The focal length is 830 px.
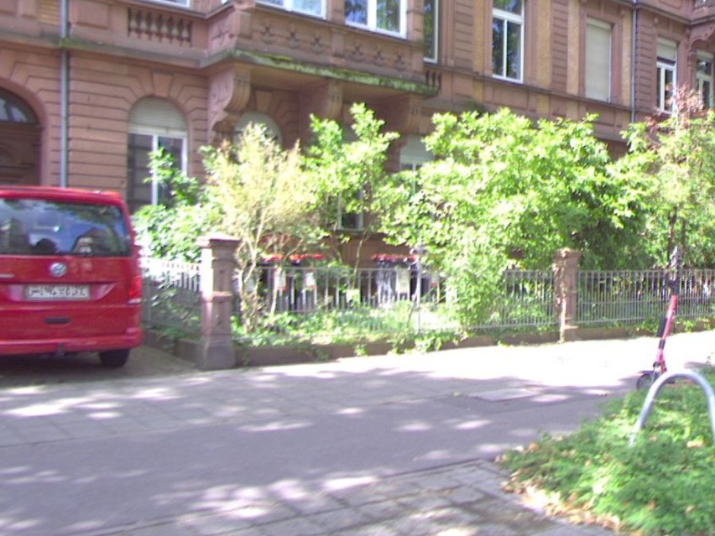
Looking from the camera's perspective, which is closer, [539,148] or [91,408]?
[91,408]

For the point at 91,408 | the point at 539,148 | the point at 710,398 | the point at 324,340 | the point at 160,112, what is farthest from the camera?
the point at 160,112

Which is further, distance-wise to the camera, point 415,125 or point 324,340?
point 415,125

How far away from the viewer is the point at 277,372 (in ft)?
31.3

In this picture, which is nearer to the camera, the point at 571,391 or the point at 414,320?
the point at 571,391

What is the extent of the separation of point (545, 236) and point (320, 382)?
637 cm

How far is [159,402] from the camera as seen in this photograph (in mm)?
7834

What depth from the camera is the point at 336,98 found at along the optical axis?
16.3 metres

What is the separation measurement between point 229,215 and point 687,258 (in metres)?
11.4

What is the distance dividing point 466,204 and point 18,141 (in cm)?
785

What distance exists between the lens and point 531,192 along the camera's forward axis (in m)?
12.6

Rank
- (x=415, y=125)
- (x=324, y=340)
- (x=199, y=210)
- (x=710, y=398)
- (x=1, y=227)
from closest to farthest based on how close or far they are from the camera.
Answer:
(x=710, y=398) → (x=1, y=227) → (x=324, y=340) → (x=199, y=210) → (x=415, y=125)

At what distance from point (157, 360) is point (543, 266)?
236 inches

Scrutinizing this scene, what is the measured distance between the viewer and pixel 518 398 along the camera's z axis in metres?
8.03

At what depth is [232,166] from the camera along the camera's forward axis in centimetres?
1117

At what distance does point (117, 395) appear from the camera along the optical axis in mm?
8171

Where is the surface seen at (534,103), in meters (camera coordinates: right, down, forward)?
(4.53, -4.04, 20.85)

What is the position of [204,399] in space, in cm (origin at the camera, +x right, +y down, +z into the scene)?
(-137, 116, 794)

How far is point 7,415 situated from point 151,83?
946cm

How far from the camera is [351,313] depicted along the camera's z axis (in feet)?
42.8

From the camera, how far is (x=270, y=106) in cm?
1689

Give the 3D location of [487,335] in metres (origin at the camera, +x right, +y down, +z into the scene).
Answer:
(1.96, 0.97, 12.30)

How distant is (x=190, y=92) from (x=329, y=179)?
3180 mm
